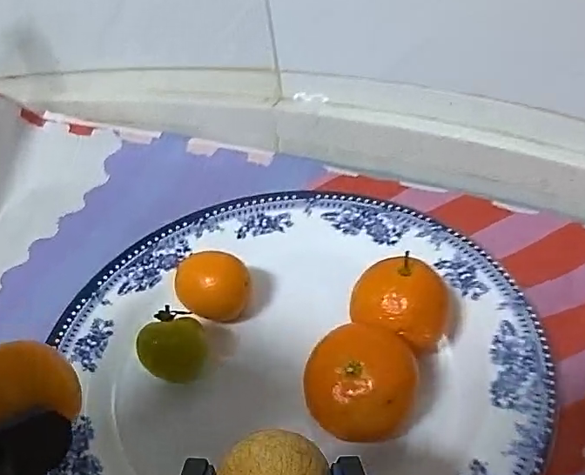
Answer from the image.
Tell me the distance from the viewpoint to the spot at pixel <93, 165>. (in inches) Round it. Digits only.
14
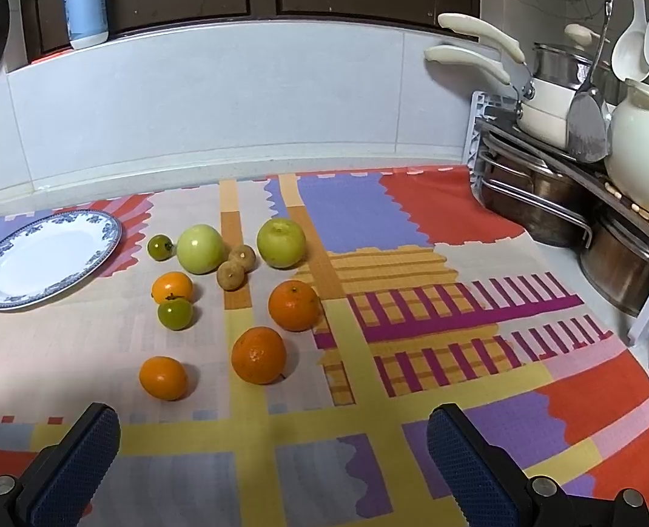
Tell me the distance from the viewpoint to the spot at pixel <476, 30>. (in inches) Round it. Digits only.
16
